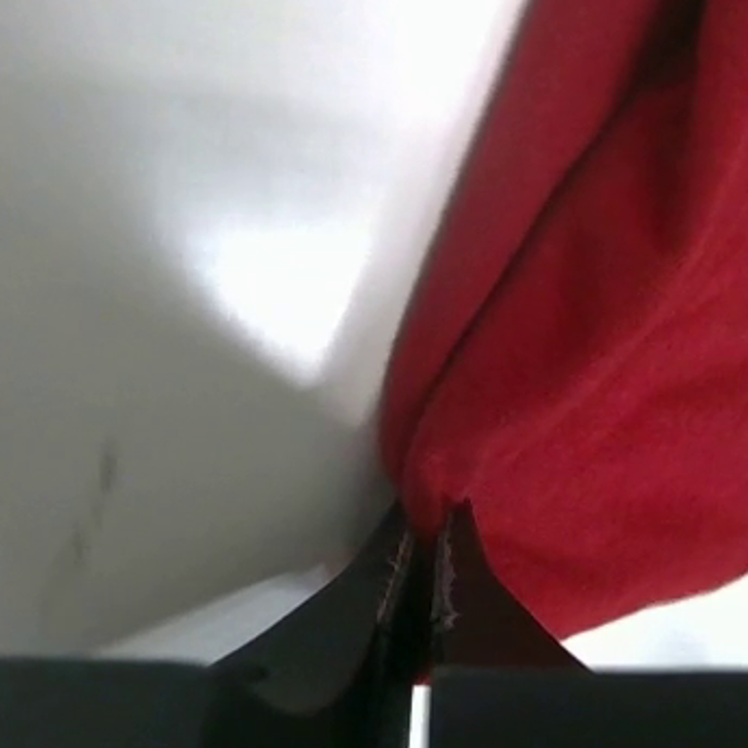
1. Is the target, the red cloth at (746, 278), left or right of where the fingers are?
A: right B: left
A
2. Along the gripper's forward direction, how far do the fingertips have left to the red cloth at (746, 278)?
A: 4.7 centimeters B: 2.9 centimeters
A
